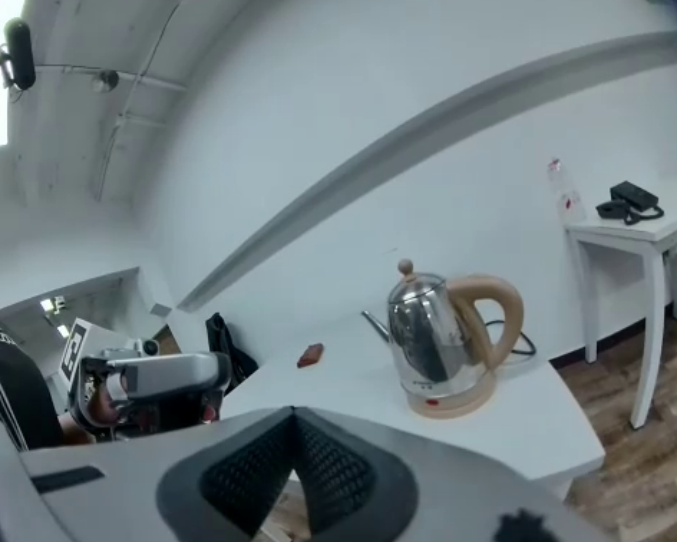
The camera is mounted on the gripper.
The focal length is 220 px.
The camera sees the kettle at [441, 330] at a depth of 28 centimeters.
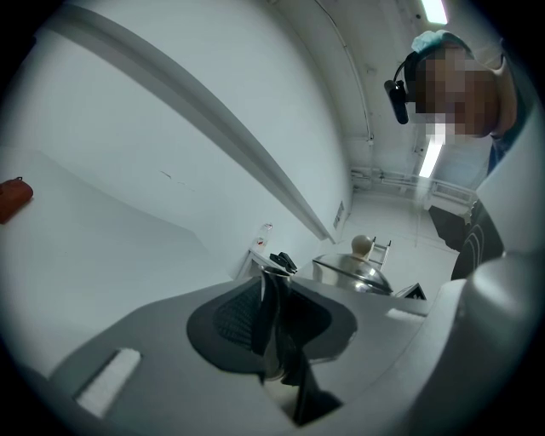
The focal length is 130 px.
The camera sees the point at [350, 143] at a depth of 189 centimeters.
